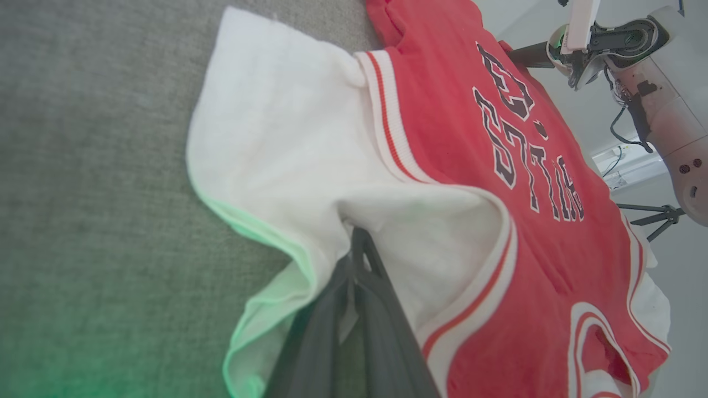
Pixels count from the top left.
### Tell me how far into the scene the spot at (214, 358) sits, measured from the camera. (in centimeters)
roughly 6.0 centimetres

### Distance of the spot at (58, 283) from camera < 9 centimetres? Reply YES or NO.
YES

### How much distance separates the camera from the spot at (150, 68) in centimeters?
roughly 6.6 centimetres

### Does the spot at (188, 51) sit beyond the 4 centimetres mark from the camera? Reply YES or NO.
YES

### Give an estimate of the distance between the spot at (150, 68) and the spot at (156, 92). (in centimeters)
roughly 0.6 centimetres

### If I'm looking through this camera, how far away is the spot at (63, 190) in centimeters?
roughly 5.1 centimetres

### I'd like to know the distance between the spot at (214, 358) and the spot at (58, 283). (in centimeters)
roughly 3.4 centimetres

### Tell me the distance from the viewpoint to the spot at (156, 92). (in centimeters)
roughly 6.6 centimetres

